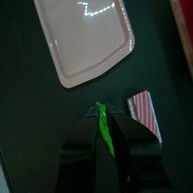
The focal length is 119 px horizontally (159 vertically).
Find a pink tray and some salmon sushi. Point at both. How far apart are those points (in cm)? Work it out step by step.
Pink tray: at (87, 38), depth ≈ 23.7 cm
Salmon sushi: at (145, 114), depth ≈ 19.9 cm
Gap in the image plane ≈ 15.0 cm
Depth gap = 23.7 - 19.9 = 3.8 cm
Total distance = sqrt(gap in the image plane^2 + depth gap^2) = sqrt(15.0^2 + 3.8^2) = 15.5 cm
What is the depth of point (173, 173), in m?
0.222
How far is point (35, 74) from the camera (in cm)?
24.6
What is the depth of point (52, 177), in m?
0.238
